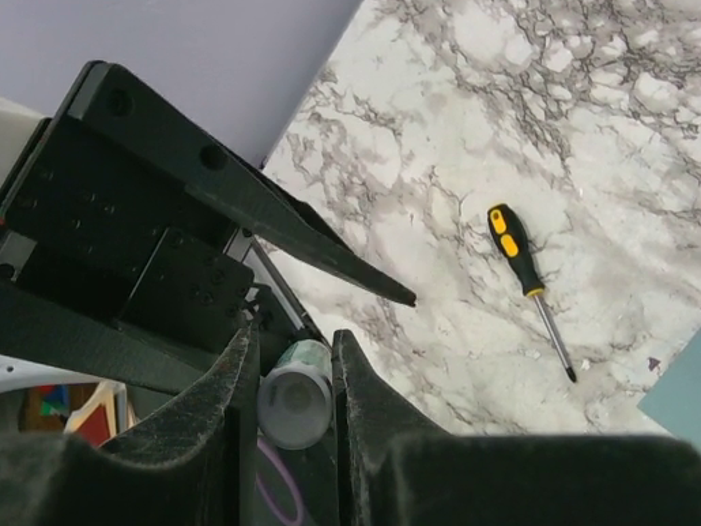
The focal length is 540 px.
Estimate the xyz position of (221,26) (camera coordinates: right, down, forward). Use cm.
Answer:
(-15.9, -29.0, 64.9)

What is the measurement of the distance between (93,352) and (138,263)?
0.033 metres

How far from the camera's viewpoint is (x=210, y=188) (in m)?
0.170

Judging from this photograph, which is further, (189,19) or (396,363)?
(189,19)

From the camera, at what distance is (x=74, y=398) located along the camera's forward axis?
2384 mm

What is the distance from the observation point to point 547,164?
1.525 feet

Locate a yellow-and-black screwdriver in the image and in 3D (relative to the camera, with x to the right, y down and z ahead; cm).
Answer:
[526,267], at (14.3, 0.4, 44.3)

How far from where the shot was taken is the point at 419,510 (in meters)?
0.031

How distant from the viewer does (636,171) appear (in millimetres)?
415

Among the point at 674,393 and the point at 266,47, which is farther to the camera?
the point at 266,47

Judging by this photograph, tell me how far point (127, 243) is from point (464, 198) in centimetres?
38.9

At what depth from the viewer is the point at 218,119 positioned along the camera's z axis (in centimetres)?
72.1

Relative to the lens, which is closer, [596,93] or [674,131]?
[674,131]

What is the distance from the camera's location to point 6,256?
0.518ft

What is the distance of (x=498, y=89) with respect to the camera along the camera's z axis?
51.2 cm

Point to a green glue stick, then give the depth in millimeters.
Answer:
[294,401], 131 millimeters

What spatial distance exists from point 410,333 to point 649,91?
0.285m

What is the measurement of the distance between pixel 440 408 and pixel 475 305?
9.8 centimetres

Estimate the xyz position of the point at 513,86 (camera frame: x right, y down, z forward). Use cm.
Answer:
(15.1, -16.3, 50.1)
